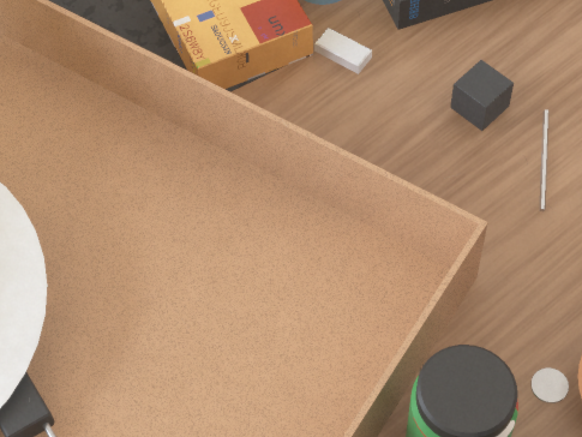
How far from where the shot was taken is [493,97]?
0.952 metres

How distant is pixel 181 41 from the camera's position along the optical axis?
3.215 ft

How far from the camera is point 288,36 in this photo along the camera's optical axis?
978mm

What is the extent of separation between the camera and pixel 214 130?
95.1 centimetres

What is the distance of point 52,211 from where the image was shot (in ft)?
3.098

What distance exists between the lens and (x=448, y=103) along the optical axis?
38.85 inches

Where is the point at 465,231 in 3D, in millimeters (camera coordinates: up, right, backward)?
(-8, 111, -865)

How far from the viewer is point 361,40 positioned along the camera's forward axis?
101.8 centimetres

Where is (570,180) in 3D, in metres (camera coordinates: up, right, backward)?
(0.027, 0.196, -0.951)

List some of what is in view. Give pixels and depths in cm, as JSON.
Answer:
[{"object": "charger", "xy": [25, 417], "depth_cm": 84.7}, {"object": "cube", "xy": [481, 95], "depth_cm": 95.3}]

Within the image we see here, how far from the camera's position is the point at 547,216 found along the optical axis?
3.075ft
